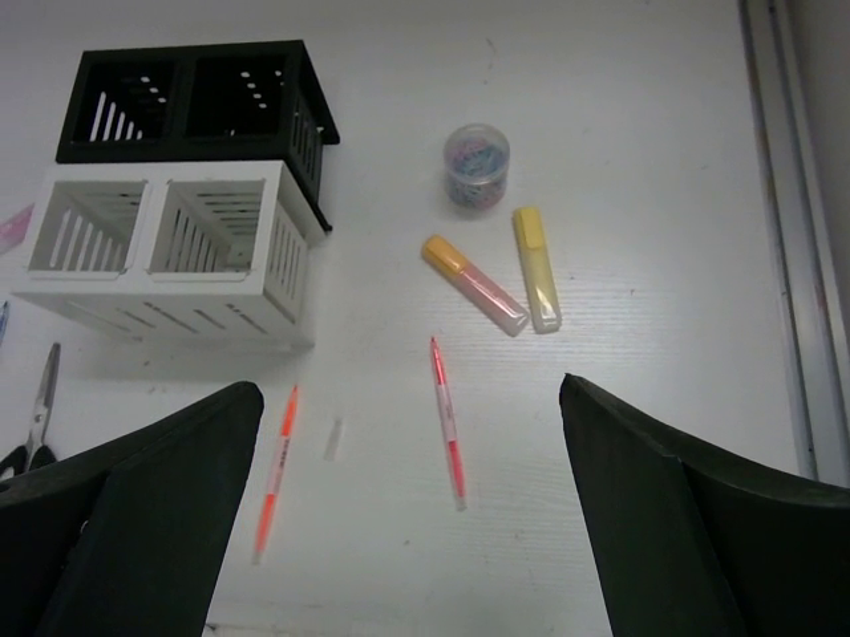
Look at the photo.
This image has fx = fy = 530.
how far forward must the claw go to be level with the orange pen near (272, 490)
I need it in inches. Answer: 3.7
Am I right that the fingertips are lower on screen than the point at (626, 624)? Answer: no
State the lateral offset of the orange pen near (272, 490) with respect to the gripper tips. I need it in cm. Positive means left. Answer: 12.4
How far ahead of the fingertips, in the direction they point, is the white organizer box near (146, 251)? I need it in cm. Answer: 19.4
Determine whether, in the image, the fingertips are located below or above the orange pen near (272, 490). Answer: above
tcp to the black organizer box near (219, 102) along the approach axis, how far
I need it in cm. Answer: 35.3
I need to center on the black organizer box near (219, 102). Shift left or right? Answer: left
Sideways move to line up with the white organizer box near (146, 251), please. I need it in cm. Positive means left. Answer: 19.2
